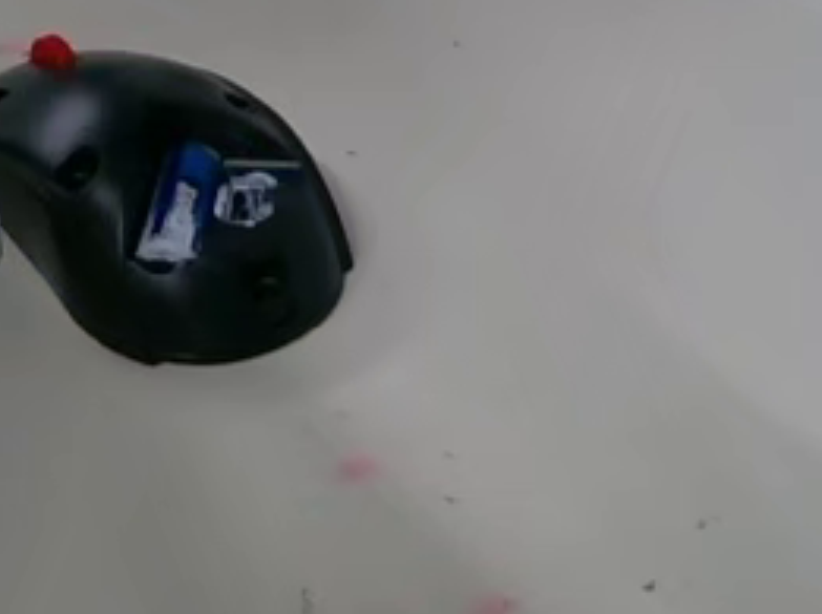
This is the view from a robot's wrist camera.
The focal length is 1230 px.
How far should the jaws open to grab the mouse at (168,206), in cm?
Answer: I'd estimate 6.0 centimeters.
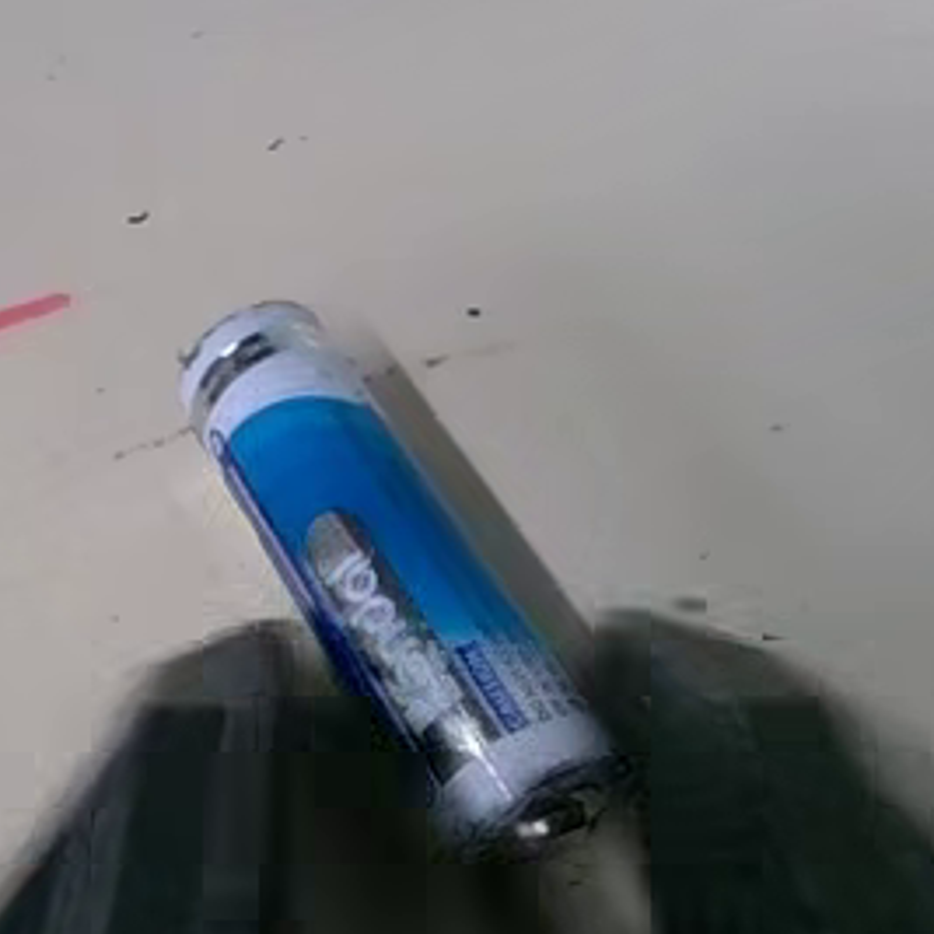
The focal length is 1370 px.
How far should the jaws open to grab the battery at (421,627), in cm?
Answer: I'd estimate 1.2 centimeters.
